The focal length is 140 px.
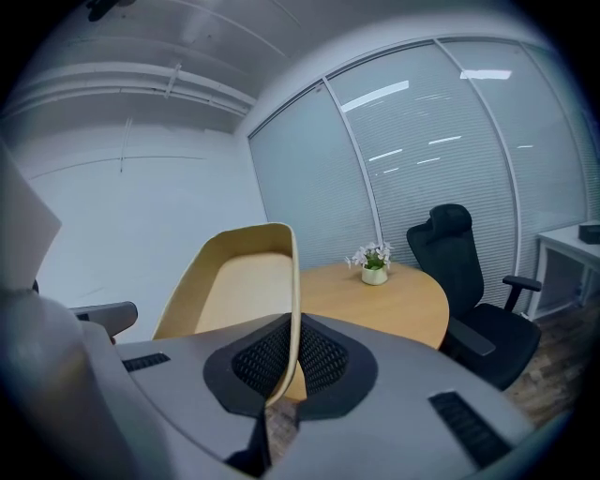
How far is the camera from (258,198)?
1451 mm

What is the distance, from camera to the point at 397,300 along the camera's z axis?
0.44 meters

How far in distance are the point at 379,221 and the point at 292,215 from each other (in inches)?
29.43

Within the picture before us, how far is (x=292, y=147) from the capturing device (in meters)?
1.14

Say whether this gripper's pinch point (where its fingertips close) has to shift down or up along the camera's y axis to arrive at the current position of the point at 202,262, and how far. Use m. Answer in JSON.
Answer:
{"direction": "up", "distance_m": 0.029}

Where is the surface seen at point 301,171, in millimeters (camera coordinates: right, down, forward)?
(13, -612, 1151)

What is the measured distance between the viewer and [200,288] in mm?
131

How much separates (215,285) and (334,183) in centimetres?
108.2

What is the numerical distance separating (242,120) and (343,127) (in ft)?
4.26

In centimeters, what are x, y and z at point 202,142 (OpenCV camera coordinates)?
(-106.1, -107.1, 116.7)

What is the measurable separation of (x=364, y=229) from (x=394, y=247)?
0.820 ft

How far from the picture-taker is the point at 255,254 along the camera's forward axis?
6.55 inches

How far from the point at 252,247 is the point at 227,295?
62mm

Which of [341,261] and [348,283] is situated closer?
[348,283]

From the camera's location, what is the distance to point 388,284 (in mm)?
564

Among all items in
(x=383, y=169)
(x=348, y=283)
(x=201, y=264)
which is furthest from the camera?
(x=383, y=169)

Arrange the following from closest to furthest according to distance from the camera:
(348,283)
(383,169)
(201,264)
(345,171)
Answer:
(201,264) → (348,283) → (383,169) → (345,171)

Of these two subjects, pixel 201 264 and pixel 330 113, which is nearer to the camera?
pixel 201 264

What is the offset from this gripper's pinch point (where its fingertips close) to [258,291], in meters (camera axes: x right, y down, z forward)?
(-0.037, -0.001, 0.036)

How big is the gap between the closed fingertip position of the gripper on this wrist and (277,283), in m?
0.04

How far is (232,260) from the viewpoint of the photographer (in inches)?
6.35

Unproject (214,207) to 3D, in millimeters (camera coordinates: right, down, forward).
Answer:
(-831, -330, 1232)

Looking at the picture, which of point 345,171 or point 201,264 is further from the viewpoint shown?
point 345,171

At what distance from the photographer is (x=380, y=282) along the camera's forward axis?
0.58 metres

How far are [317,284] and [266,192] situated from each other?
1.07 meters

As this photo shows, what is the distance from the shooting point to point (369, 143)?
32.02 inches

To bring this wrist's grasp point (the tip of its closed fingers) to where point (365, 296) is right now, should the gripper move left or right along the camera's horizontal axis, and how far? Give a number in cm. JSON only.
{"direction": "right", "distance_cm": 27.6}
